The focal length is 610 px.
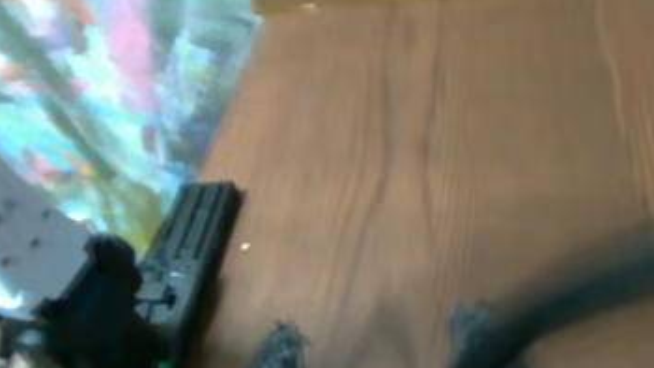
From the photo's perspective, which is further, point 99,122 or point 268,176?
point 99,122

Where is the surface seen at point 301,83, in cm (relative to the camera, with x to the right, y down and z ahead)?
(-3.1, -12.6, 75.7)

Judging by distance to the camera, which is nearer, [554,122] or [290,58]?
[554,122]

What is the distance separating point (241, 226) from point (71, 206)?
908mm

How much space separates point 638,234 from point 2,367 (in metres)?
0.48

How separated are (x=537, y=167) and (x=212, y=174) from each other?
1.143 ft

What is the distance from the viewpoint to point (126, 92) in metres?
1.10

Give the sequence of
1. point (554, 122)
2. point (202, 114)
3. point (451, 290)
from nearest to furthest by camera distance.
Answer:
point (451, 290), point (554, 122), point (202, 114)

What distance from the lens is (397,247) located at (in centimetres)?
55.2

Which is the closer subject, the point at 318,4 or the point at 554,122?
the point at 554,122

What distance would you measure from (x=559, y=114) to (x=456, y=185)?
0.451ft

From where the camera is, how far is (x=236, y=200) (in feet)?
2.10

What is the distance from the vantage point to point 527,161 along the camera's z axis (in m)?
0.58

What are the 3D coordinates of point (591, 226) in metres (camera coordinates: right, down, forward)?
(0.228, 0.037, 0.511)

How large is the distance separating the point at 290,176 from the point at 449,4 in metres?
0.34

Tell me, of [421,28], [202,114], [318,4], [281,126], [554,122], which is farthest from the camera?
[202,114]

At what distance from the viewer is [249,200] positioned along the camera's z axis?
0.64 m

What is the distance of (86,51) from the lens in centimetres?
104.6

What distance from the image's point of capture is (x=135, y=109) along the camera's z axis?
44.34 inches

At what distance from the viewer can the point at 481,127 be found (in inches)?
24.61

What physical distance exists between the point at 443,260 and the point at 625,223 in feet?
0.52

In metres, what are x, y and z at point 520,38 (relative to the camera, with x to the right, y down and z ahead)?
(0.233, -0.175, 0.707)

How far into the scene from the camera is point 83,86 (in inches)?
43.71
